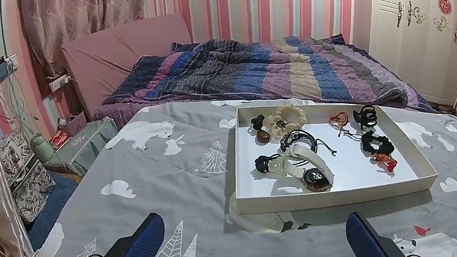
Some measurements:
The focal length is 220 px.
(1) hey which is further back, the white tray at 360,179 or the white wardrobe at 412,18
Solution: the white wardrobe
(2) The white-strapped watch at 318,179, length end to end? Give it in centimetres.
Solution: 8.5 centimetres
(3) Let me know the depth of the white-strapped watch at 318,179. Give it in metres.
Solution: 0.311 metres
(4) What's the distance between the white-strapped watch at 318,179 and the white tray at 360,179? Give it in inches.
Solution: 3.1 inches
